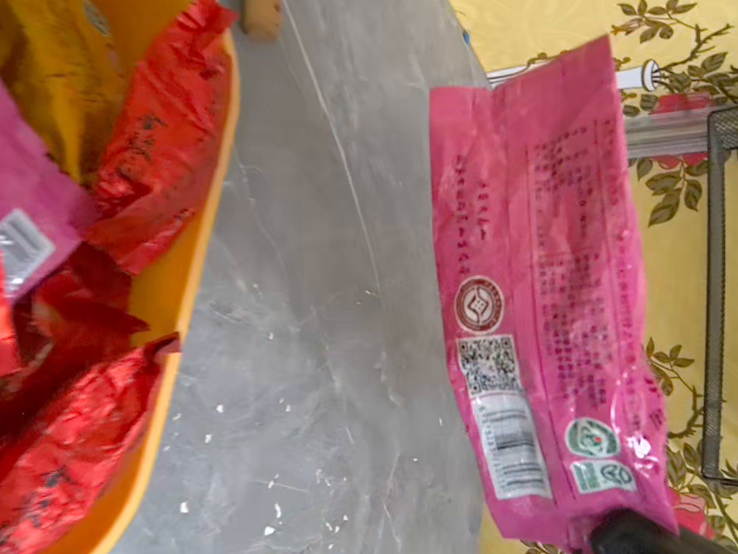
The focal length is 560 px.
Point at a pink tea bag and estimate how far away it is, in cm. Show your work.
Pixel: (533, 206)
Edges: (513, 80), (579, 552)
Span in pixels = √((579 - 513)² + (552 - 80)²) = 477 px
Physical span ≈ 13.2 cm
Depth = focal length × physical span / span in pixels = 560 × 13.2 / 477 = 15.5 cm
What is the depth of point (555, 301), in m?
0.146
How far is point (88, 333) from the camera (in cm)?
20.8
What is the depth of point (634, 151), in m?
0.855
